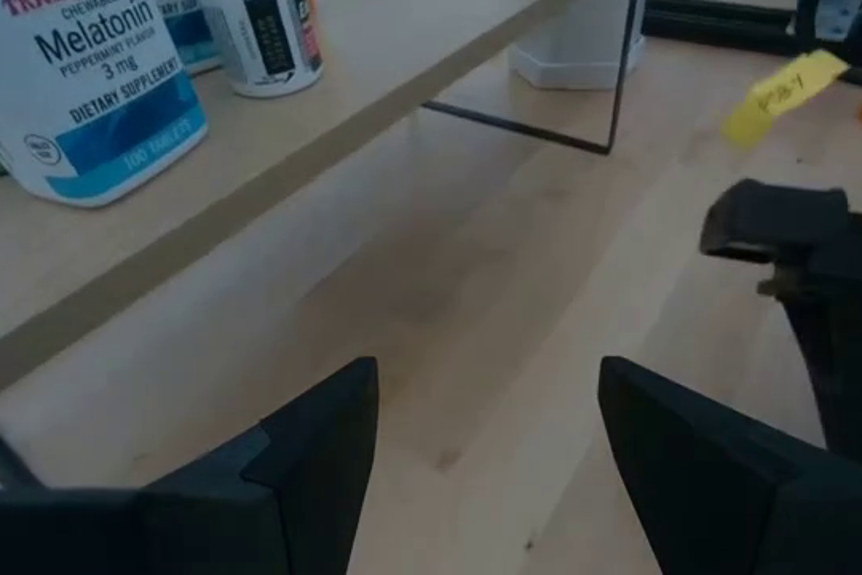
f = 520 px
**Question:** Say whether the arm needs to shift left or right to align with the white bottle at pixel (264,29).
**Answer:** left

**Question:** If the hand keeps moving straight where it points, how far until the fingertips are level with the white bottle at pixel (264,29)? Use millimetres. Roughly is fine. Digits only.
**Answer:** 86

